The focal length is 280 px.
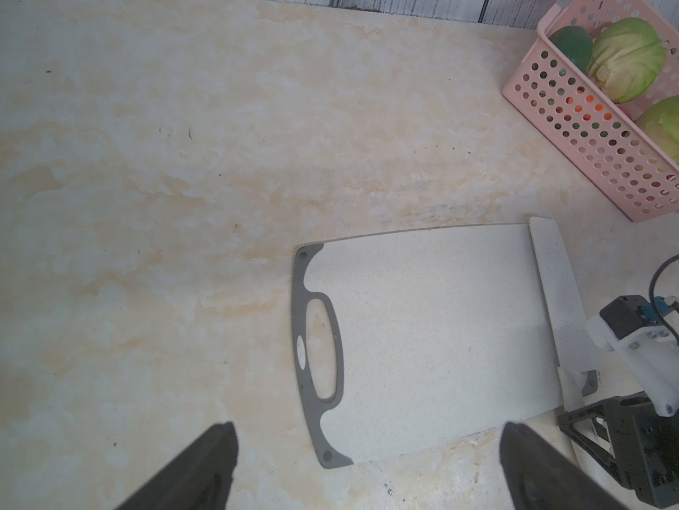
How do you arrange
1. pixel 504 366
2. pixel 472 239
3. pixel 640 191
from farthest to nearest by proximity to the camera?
1. pixel 640 191
2. pixel 472 239
3. pixel 504 366

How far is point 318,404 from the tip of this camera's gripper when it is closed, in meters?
0.180

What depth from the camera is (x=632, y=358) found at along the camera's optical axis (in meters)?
0.220

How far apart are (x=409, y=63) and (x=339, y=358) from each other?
0.363 meters

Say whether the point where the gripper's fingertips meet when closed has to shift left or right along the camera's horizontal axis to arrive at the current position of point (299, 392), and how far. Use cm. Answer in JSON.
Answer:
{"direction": "left", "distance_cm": 4.1}

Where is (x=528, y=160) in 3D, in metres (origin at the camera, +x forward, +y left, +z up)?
(0.377, -0.258, 0.121)

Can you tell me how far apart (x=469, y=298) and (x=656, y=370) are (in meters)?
0.151

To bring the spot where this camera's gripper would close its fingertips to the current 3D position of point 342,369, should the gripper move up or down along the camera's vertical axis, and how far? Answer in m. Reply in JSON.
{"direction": "down", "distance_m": 0.049}

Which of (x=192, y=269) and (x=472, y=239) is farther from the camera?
(x=472, y=239)

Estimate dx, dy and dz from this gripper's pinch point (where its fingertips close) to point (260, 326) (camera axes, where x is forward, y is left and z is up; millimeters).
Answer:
(173, 78, -9)

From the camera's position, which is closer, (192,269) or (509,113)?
(192,269)

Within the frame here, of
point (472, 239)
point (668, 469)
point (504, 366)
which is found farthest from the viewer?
point (472, 239)

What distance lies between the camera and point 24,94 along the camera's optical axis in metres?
0.286

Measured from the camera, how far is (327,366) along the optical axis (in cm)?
26.6

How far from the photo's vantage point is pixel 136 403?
236mm

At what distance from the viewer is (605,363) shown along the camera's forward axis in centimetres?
32.0

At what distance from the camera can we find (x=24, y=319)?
239 mm

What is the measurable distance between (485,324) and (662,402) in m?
0.139

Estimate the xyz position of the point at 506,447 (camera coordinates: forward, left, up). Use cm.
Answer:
(8.2, -5.1, -5.5)

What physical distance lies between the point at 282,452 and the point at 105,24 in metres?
0.437

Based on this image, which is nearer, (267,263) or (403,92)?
(267,263)

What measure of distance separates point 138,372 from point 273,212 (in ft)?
0.564

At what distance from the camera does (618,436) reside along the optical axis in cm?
20.8

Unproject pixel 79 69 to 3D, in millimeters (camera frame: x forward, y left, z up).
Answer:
(301, 255, 170)

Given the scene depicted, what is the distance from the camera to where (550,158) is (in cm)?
38.5

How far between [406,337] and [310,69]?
12.27 inches

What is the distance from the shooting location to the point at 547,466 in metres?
0.064
